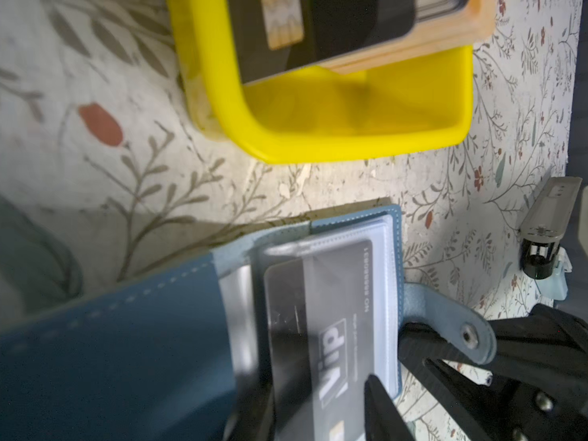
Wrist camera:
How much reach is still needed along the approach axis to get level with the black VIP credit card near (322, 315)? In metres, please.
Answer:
Approximately 0.015 metres.
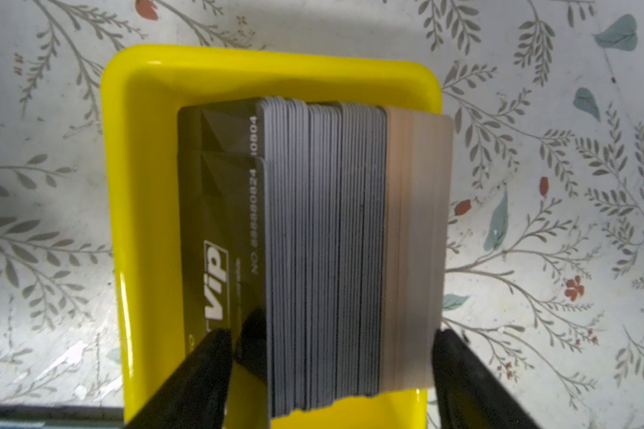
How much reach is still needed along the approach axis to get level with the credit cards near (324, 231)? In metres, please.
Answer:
Approximately 0.009 metres.
